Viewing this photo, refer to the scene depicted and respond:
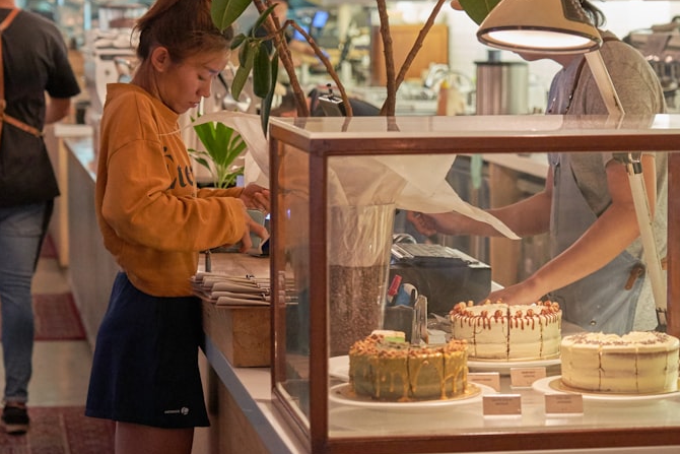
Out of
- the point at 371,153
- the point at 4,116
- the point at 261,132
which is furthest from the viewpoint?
the point at 4,116

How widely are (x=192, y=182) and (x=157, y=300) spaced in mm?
235

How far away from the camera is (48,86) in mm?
4974

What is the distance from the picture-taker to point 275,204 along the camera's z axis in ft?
6.98

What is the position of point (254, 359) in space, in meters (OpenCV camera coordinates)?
(-0.15, 0.23, 2.30)

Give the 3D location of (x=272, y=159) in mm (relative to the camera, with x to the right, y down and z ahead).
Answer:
(-109, -108, 2140)

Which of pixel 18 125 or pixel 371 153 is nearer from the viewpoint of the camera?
pixel 371 153

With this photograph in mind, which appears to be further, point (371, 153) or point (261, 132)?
point (261, 132)

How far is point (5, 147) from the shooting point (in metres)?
4.75

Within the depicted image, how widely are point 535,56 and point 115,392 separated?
1.00 m

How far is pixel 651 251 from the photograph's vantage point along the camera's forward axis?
1.98 meters

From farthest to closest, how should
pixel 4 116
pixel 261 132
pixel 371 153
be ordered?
1. pixel 4 116
2. pixel 261 132
3. pixel 371 153

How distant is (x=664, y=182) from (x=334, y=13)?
46.2ft

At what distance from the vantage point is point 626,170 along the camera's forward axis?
184 centimetres

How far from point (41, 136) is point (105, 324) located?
2.42 metres

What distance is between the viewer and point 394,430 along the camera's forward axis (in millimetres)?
1777

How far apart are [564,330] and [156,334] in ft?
2.87

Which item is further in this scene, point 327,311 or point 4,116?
point 4,116

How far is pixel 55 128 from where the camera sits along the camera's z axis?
32.4ft

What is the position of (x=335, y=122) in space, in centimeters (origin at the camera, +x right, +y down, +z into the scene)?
(-1, -15, 195)

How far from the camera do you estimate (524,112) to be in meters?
7.25

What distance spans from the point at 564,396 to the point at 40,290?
685 cm

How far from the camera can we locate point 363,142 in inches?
67.6
